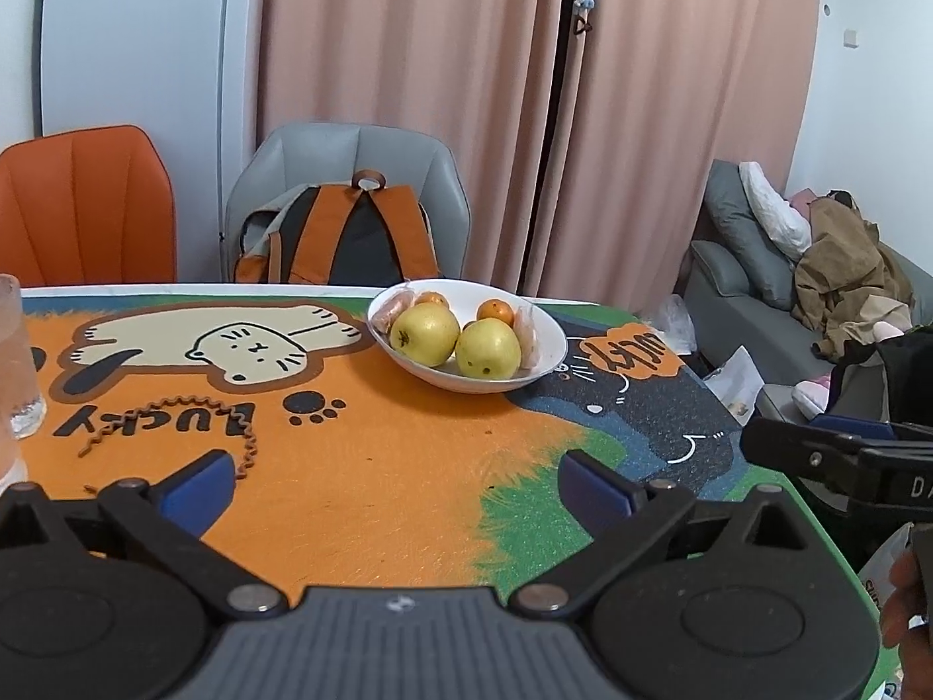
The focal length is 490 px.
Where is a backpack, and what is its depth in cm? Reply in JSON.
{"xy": [343, 234], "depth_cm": 85.6}
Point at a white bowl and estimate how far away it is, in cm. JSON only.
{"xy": [464, 297], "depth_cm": 58.0}
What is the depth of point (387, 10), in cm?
133.5
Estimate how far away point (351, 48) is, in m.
1.390
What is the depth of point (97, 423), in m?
0.364
